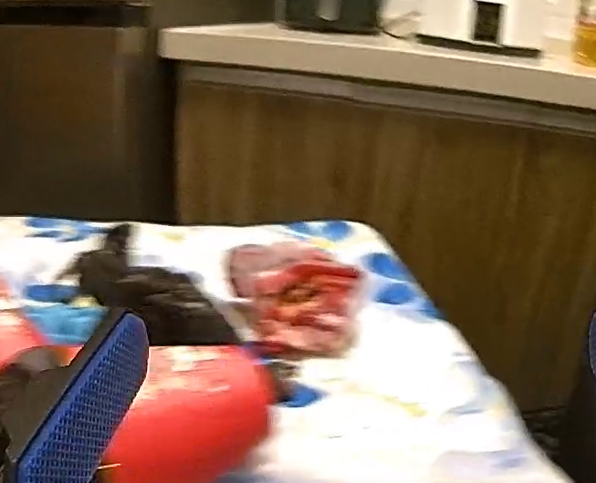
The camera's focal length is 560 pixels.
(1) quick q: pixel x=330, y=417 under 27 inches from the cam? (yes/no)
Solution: Yes
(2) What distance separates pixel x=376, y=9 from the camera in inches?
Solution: 45.5 inches from the camera.
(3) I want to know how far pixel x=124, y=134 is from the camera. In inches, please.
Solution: Estimated at 35.1 inches.
